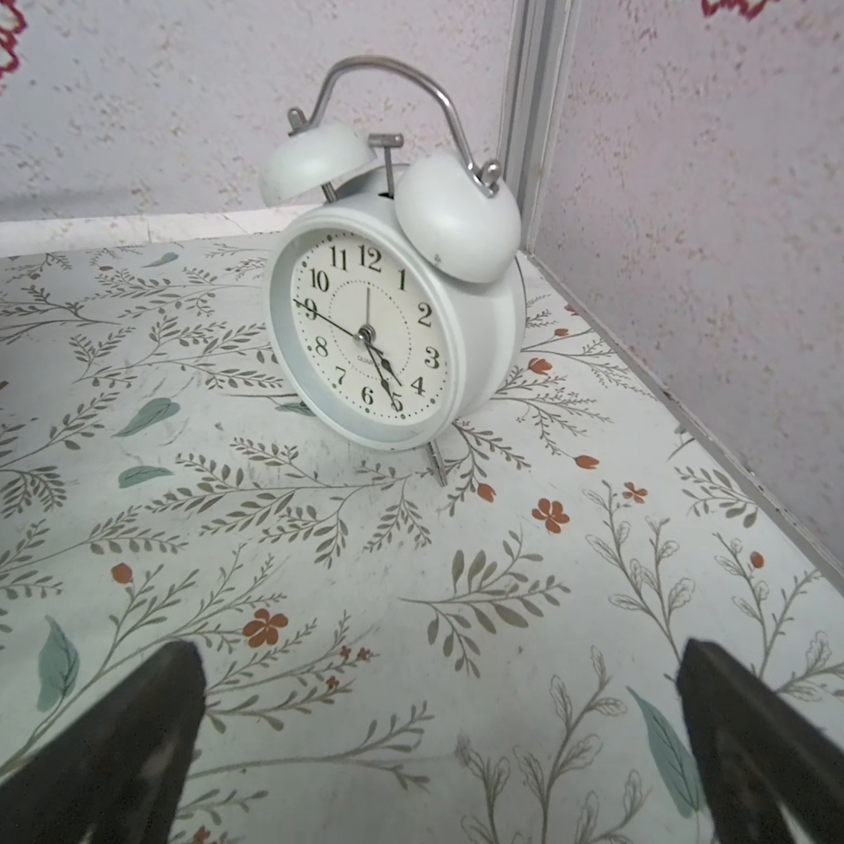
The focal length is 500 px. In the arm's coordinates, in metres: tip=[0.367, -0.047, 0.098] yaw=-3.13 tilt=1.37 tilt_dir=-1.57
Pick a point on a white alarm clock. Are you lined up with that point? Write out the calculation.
White alarm clock: at (386, 332)
Going straight down, the gripper lands at: (435, 818)
Error right in the image ≈ -0.025 m
Error up in the image ≈ 0.139 m
Image right, in the arm's axes = (cos(yaw), sin(yaw)) = (cos(-3.13), sin(-3.13)) = (-1.000, -0.012)
Image up, in the arm's axes = (-sin(yaw), cos(yaw)) = (0.012, -1.000)
Move = error right × image right + error up × image up = -0.025 × (-1.000, -0.012) + 0.139 × (0.012, -1.000) = (0.027, -0.139) m
Target = tip + move = (0.367, -0.047) + (0.027, -0.139) = (0.394, -0.186) m
Length of the move = √(0.027² + (-0.139)²) = 0.142 m
Lined up (within 0.02 m)? 0.142 ≥ 0.02, so no
